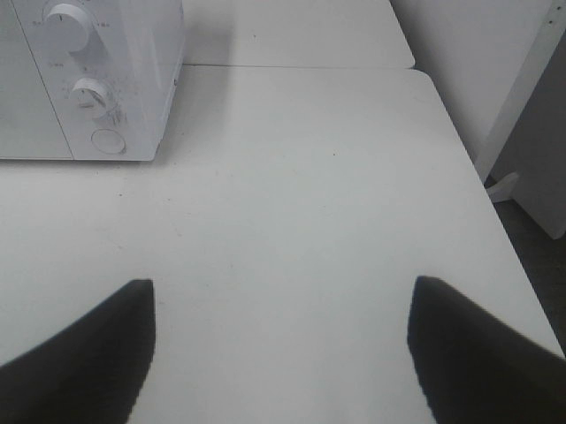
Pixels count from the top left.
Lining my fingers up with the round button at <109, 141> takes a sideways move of 18.8 centimeters left.
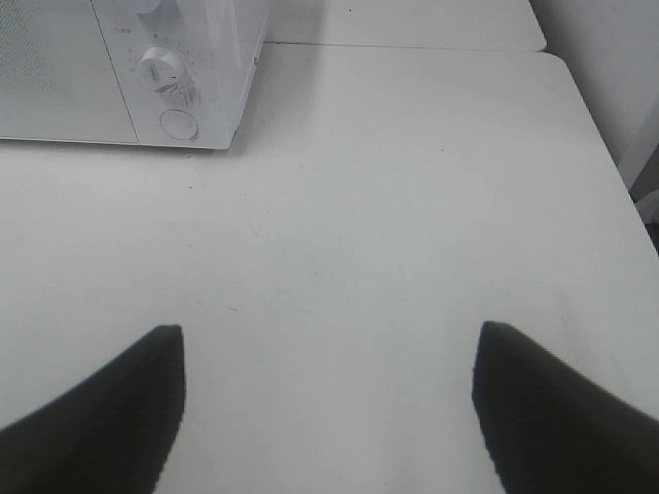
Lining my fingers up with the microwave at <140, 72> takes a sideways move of 15.4 centimeters left.
